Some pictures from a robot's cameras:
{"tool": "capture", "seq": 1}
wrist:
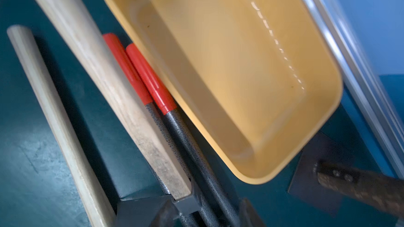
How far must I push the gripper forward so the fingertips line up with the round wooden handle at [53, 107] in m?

0.14

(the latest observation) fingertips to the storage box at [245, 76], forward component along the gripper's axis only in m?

0.25

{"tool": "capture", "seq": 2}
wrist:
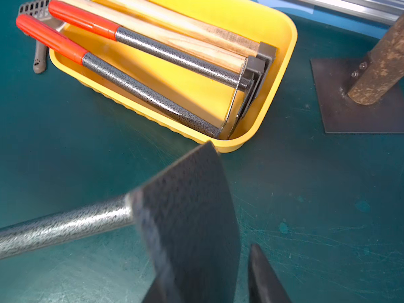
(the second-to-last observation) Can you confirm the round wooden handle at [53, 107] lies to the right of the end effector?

No

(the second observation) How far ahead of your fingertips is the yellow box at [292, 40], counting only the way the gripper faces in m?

0.32

